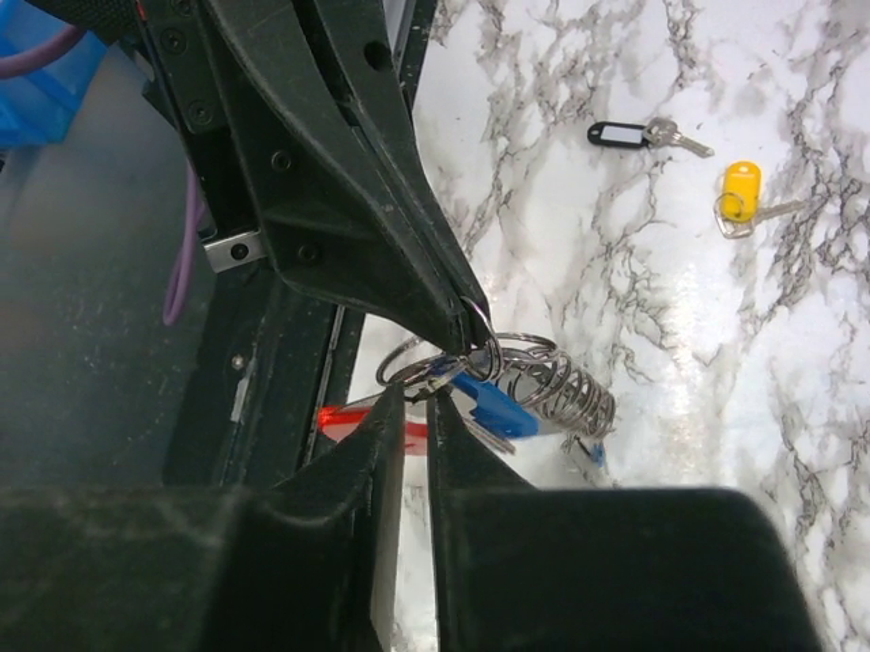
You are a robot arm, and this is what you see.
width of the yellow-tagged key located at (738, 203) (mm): 22
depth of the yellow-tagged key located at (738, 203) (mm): 361
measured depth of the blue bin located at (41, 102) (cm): 59.6
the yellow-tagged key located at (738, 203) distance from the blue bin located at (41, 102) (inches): 28.2
